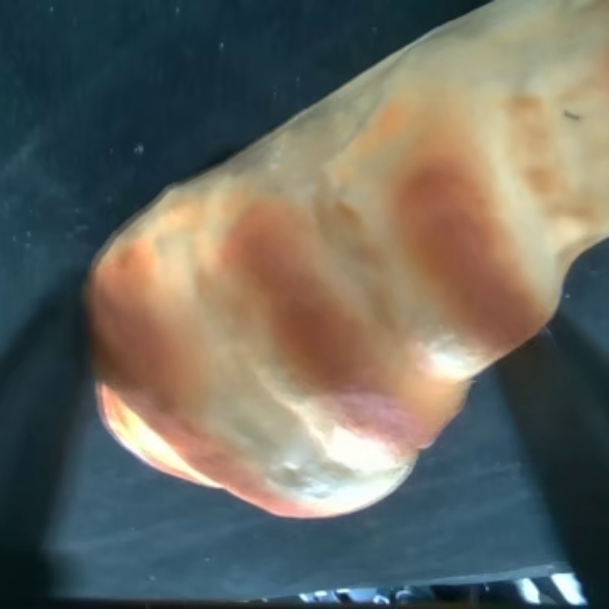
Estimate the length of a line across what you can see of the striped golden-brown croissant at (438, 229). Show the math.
Actual span ~ 4.9 cm
Edge pixels: (309, 110), (541, 325)
Span in the image = sqrt((541 - 309)**2 + (325 - 110)**2) = 316 px
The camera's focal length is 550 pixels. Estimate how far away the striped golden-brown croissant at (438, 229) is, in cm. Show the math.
Distance = focal length * actual span / span in the image = 550 * 4.9 / 316 = 8.5 cm
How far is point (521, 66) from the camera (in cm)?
7.1
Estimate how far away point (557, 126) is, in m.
0.069
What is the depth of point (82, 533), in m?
0.289
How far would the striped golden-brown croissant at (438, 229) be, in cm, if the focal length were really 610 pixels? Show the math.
Distance = focal length * actual span / span in the image = 610 * 4.9 / 316 = 9.5 cm
